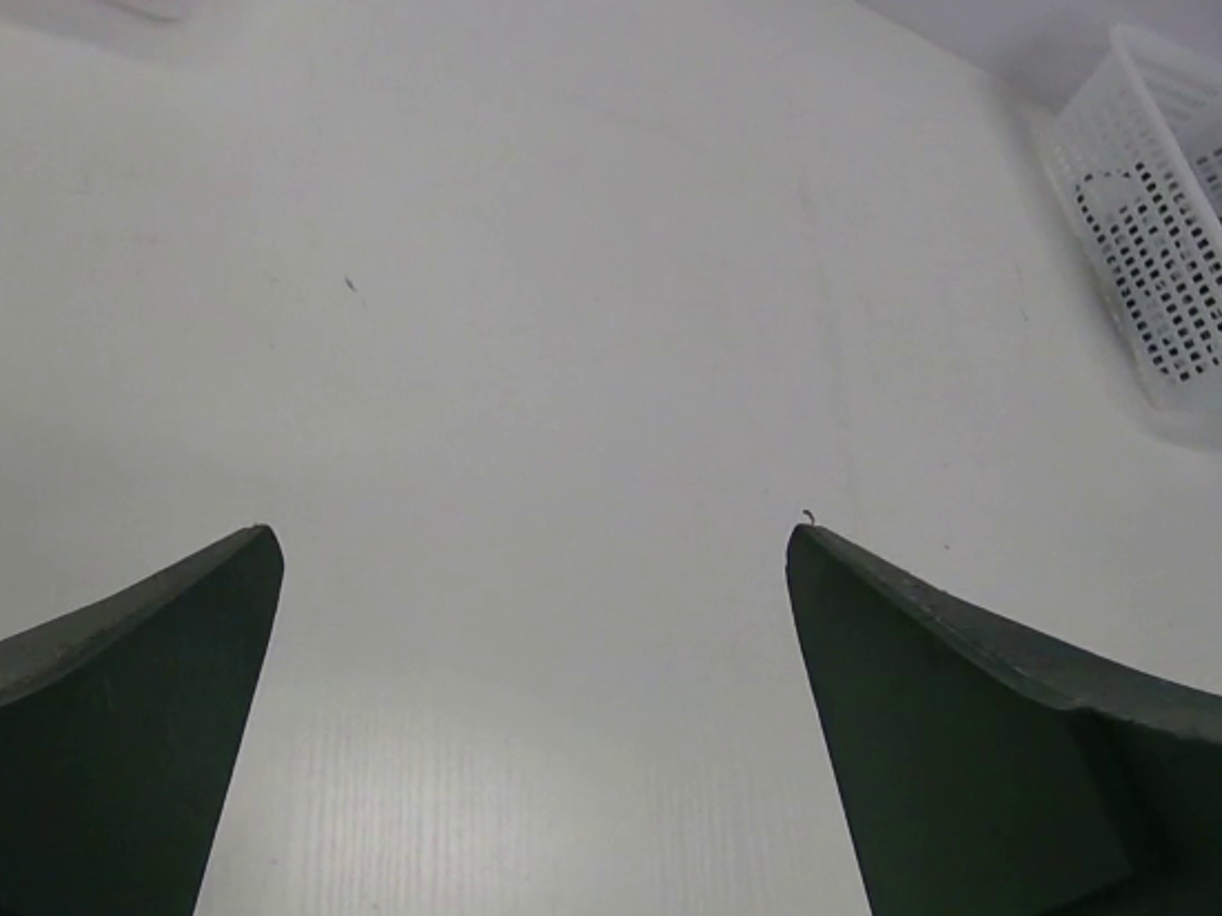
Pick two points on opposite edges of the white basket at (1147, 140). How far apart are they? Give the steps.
Physical span ≈ 30.6 cm
Opposite edges: (1146, 34), (1146, 389)
Span in pixels = 389 - 34 = 355 px
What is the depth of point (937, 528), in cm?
50.9
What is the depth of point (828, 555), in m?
0.130
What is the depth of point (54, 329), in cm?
32.4
